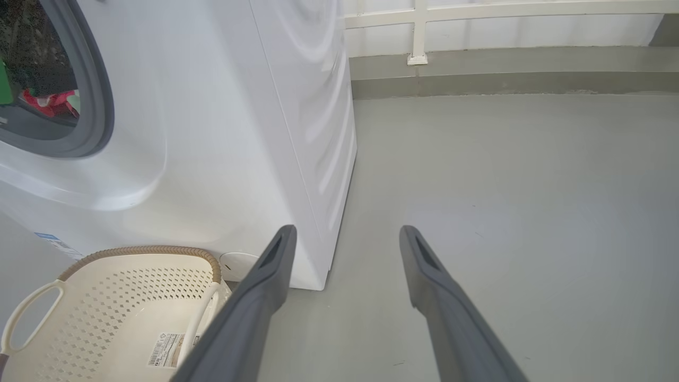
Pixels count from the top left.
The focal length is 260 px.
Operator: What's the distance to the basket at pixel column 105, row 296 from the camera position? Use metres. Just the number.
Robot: 0.430
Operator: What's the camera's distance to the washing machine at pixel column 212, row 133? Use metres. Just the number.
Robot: 0.221
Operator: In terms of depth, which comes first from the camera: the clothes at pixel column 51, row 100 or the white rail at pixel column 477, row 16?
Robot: clothes
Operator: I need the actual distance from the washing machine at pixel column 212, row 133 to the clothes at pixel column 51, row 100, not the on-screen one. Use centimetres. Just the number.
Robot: 30.4
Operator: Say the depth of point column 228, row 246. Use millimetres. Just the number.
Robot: 366
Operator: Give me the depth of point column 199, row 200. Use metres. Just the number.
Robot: 0.296
